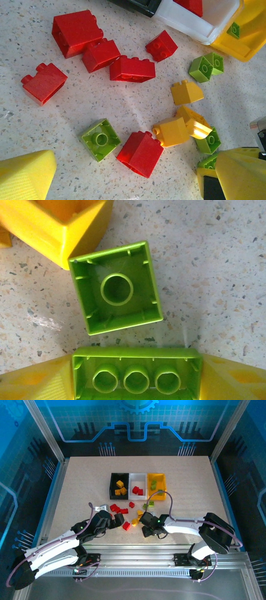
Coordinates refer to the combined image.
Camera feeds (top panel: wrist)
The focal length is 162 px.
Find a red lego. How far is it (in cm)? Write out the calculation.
Position in the image: (139, 153)
Edges: (126, 141), (157, 162)
Size in the image = √((157 - 126)² + (162 - 141)²) = 37 px
Real size ≈ 4.2 cm
Distance = focal length · real size / size in the image = 162 · 4.2 / 37 = 18.4 cm
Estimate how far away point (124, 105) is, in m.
0.21
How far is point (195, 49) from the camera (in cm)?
30.0
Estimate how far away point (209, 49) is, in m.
0.32
